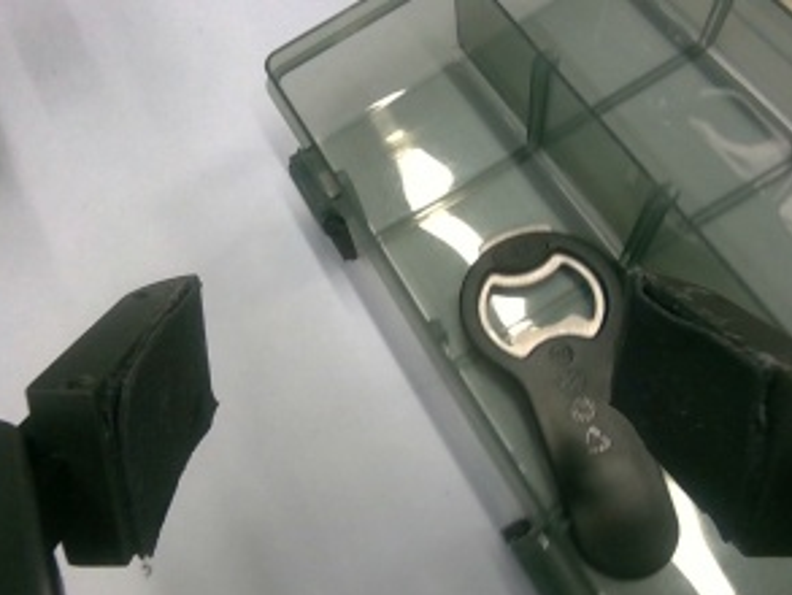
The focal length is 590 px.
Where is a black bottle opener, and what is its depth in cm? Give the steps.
Location: (558, 358)
Opposite edges: (526, 233), (603, 570)
Span in pixels = √((603 − 526)² + (570 − 233)²) = 346 px
Physical span ≈ 9.6 cm
Depth = focal length × physical span / span in pixels = 590 × 9.6 / 346 = 16.4 cm
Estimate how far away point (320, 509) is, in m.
0.171
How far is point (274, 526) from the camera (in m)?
0.172
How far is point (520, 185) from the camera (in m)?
0.189
